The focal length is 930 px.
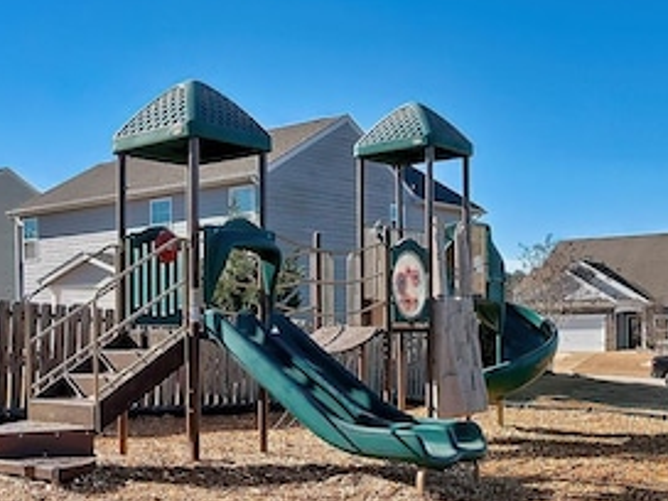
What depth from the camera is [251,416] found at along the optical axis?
576 inches

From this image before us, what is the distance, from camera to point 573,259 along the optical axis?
51051mm

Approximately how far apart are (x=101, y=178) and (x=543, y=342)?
1865 cm

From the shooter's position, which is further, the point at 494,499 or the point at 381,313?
the point at 381,313

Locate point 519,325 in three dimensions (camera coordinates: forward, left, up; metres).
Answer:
(13.52, -2.48, -1.05)

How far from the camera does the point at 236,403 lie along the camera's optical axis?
1544 centimetres

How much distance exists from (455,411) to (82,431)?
138 inches

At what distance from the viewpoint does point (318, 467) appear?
8.83 metres

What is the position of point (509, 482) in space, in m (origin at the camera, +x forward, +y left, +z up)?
(8.68, -1.53, -2.08)

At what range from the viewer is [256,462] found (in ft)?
29.8

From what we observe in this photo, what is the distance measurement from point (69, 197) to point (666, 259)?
111 ft

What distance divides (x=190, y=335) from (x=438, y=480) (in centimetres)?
263

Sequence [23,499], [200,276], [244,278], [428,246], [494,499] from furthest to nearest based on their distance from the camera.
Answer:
[244,278] → [428,246] → [200,276] → [494,499] → [23,499]

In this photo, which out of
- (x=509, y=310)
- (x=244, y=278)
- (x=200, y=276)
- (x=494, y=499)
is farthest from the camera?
(x=244, y=278)

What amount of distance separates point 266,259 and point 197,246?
0.78m

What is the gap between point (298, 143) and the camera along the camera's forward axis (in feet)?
83.9

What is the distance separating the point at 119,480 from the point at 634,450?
6.31 meters

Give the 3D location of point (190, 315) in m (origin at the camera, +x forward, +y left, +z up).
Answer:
(9.02, 1.40, -0.63)

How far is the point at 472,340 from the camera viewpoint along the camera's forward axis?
9.47 meters

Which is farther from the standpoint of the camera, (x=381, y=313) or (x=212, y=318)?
(x=381, y=313)

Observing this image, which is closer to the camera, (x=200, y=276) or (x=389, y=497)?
(x=389, y=497)

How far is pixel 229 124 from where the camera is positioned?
383 inches

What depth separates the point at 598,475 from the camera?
30.3 feet
